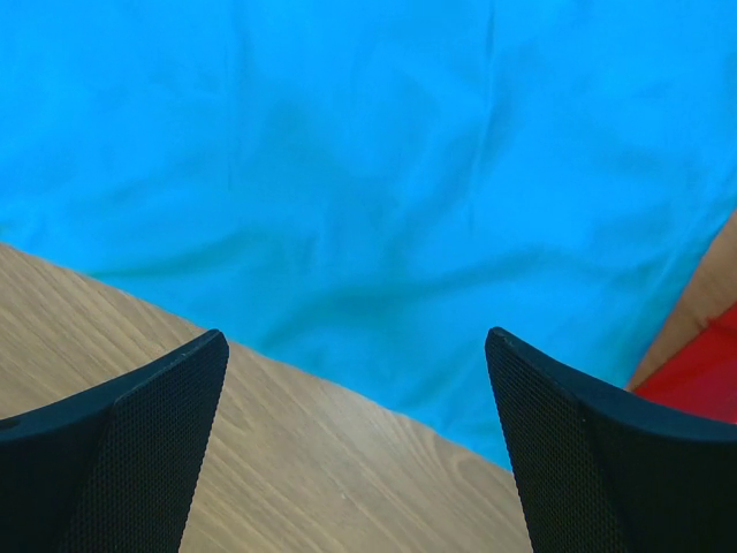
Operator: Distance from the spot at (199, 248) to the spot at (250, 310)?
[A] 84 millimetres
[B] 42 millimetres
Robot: [B]
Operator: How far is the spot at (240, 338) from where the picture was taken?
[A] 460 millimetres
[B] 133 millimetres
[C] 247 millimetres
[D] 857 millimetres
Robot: [C]
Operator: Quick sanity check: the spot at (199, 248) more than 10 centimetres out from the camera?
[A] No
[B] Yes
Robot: [B]
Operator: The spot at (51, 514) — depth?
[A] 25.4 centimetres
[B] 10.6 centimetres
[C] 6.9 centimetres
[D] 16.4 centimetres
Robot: [C]
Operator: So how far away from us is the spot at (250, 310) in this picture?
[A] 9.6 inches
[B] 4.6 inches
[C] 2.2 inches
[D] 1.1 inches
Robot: [A]
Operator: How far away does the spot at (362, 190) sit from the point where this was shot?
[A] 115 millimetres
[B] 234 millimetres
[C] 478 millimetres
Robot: [B]
